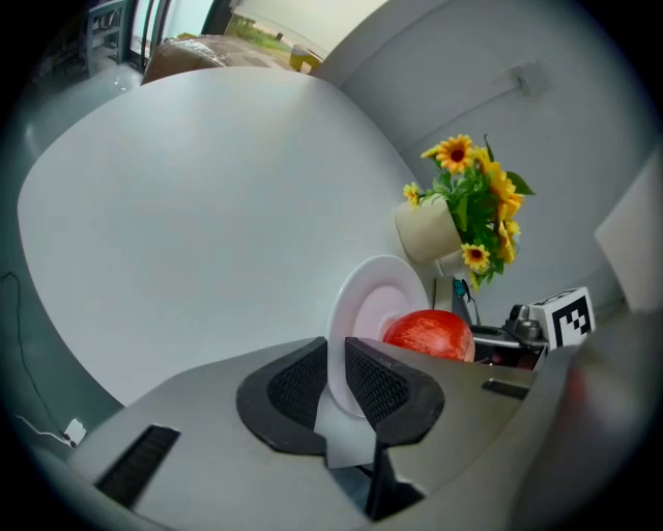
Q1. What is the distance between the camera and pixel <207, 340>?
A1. 6.4 cm.

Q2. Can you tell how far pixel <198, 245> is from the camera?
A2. 7.2 cm.

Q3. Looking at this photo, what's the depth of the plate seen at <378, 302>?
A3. 14.4 cm.

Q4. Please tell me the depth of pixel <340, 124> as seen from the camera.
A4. 21.2 cm.

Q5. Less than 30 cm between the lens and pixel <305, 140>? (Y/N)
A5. Y.

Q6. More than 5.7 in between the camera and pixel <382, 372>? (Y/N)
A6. N.

